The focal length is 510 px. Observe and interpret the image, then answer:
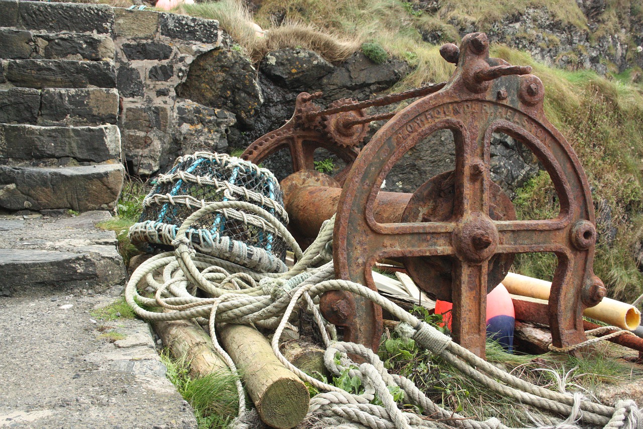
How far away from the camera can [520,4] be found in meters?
8.36

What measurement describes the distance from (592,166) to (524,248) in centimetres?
496

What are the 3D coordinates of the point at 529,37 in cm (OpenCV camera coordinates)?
(332, -282, 810)

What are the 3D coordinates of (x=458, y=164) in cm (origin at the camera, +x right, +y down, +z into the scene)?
(53, -19, 196)

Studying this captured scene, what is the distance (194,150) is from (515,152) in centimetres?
352

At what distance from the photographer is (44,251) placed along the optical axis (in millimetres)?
2158

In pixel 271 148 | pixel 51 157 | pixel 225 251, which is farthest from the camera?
pixel 271 148

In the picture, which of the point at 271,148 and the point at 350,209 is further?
the point at 271,148

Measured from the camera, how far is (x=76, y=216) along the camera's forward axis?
299 centimetres

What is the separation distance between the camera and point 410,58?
5.80m

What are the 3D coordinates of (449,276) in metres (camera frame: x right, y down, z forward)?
(0.52, 0.25, 2.07)

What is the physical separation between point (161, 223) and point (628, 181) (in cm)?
598

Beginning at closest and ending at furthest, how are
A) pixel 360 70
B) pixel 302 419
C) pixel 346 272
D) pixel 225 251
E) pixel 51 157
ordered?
pixel 302 419 < pixel 346 272 < pixel 225 251 < pixel 51 157 < pixel 360 70

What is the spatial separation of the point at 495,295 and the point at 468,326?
52 centimetres

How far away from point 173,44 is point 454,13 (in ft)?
17.2

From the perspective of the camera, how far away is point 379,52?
18.3 ft

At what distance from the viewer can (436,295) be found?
2.08 m

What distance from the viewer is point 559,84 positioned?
6.45 meters

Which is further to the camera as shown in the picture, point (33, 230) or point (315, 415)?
point (33, 230)

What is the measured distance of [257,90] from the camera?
4.88 metres

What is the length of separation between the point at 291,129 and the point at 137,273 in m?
2.00

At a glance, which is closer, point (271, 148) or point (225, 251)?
point (225, 251)

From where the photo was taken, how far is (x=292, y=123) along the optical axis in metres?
3.89
